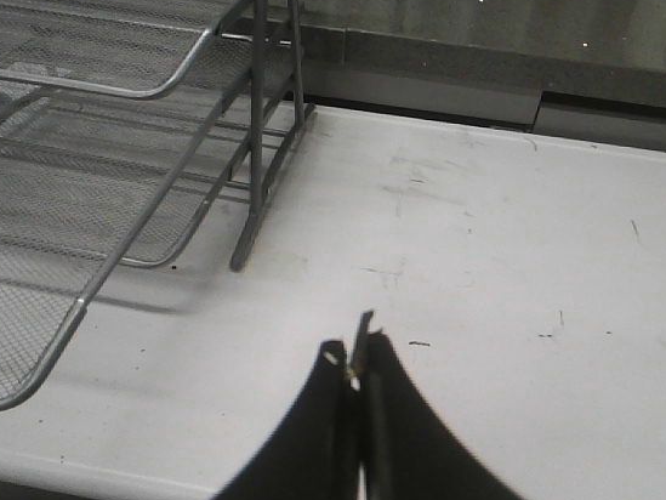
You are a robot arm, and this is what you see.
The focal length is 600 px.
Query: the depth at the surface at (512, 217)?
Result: 554 millimetres.
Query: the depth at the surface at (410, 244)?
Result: 517 millimetres.
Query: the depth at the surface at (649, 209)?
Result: 577 millimetres.
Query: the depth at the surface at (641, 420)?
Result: 394 millimetres.
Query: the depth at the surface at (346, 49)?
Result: 644 millimetres.
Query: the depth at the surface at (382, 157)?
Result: 620 millimetres.
